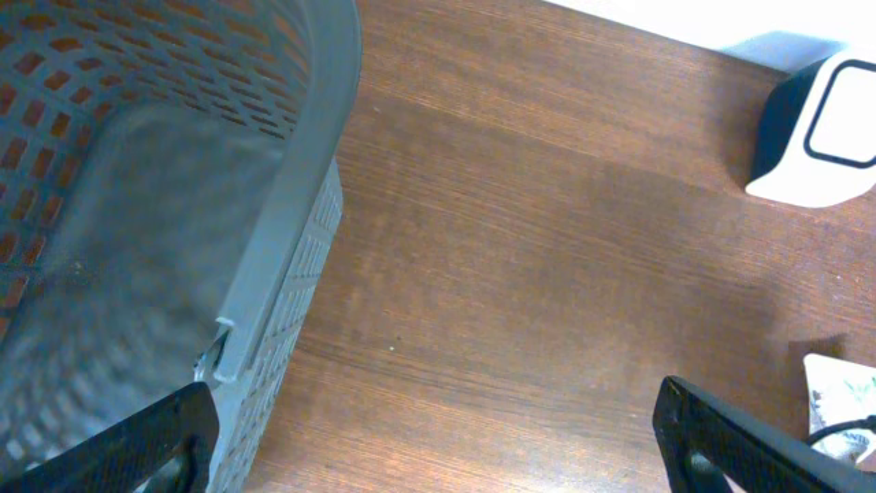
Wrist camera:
What forward distance along the approach axis separates the fingertips from the grey basket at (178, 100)?
A) 54.1 in
B) 13.8 in
C) 107.0 in
D) 27.3 in
B
Gripper-to-grey basket alignment offset, please.
A) 9.5 in to the right; 0.6 in up
B) 9.5 in to the left; 0.6 in up
B
